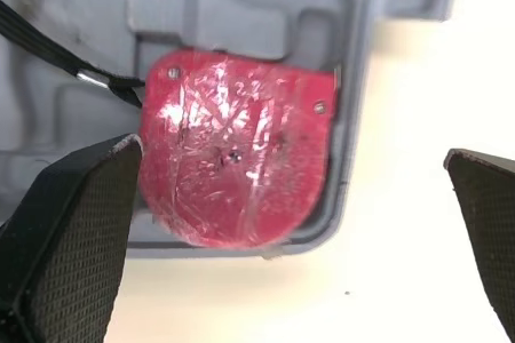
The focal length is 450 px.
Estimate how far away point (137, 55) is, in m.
0.14
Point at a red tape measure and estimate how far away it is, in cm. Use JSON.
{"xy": [230, 146], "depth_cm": 13.2}
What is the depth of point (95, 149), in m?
0.09
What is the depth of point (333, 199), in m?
0.15
